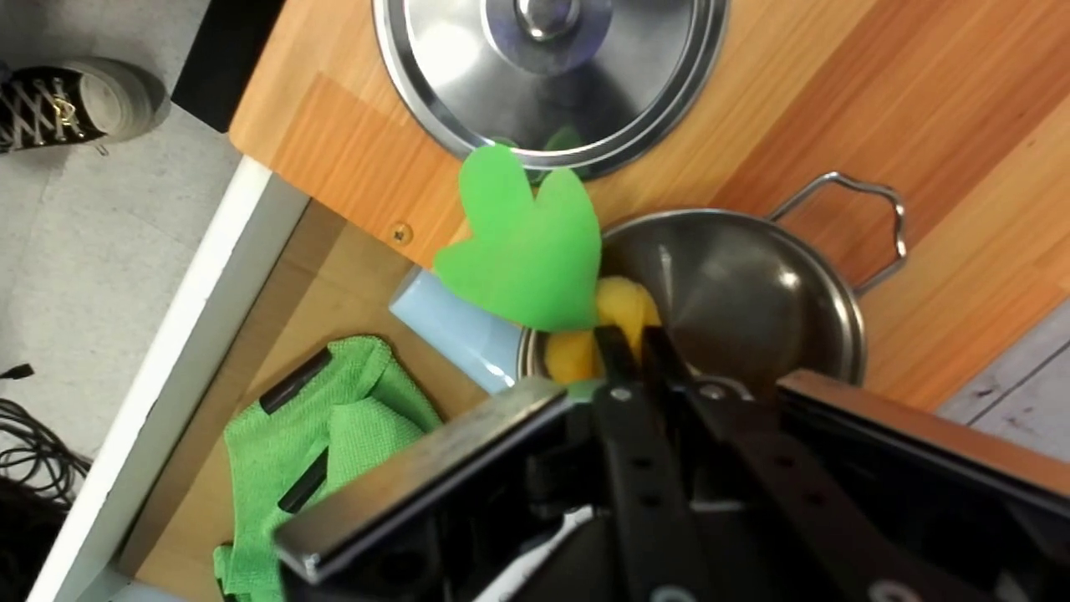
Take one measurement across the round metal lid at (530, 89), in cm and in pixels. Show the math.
Real span ≈ 8.9 cm
Opposite edges: (397, 89), (700, 89)
Span in the image = 700 - 397 = 303 px
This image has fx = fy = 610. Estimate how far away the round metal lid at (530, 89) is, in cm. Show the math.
Depth = focal length * real span / span in the image = 610 * 8.9 / 303 = 17.9 cm
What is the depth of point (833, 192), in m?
0.184
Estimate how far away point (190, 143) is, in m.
0.775
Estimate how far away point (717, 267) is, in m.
0.178
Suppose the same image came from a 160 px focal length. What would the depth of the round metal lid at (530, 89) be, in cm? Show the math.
Depth = focal length * real span / span in the image = 160 * 8.9 / 303 = 4.7 cm
